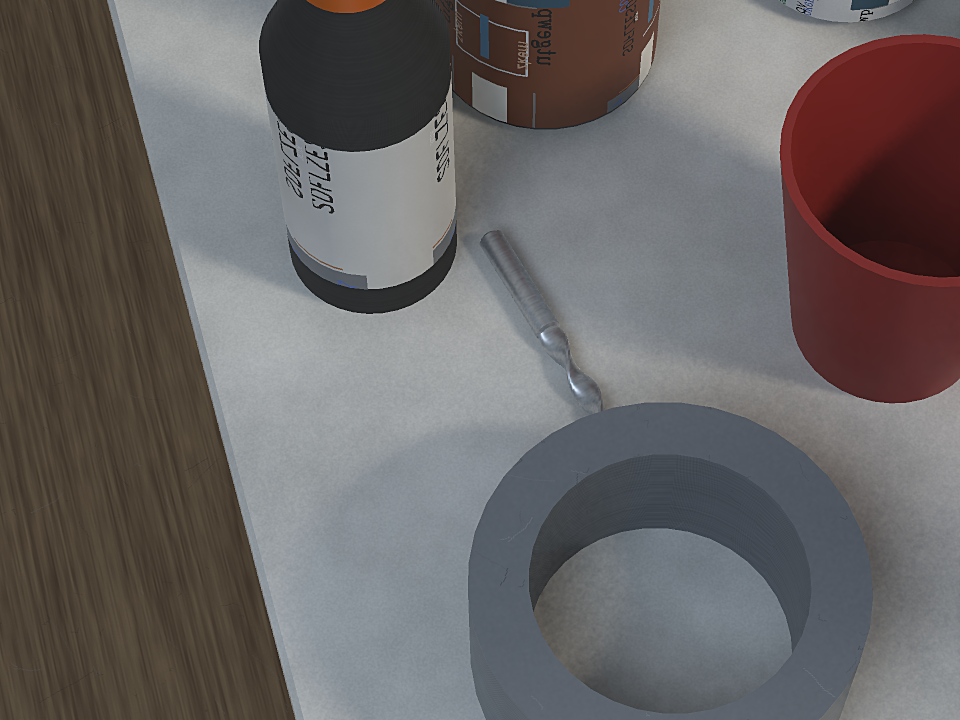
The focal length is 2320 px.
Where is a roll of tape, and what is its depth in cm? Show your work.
Location: (680, 490)
Endpoints: (469, 561), (869, 561)
Size in the image = 869 - 469 = 400 px
Actual size ≈ 10.8 cm
Distance from the camera = focal length × actual size / size in the image = 2320 × 10.8 / 400 = 62.6 cm
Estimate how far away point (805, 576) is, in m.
0.632
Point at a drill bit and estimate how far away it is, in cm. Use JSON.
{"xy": [540, 318], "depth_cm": 70.9}
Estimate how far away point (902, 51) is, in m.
0.661
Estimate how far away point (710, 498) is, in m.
0.659
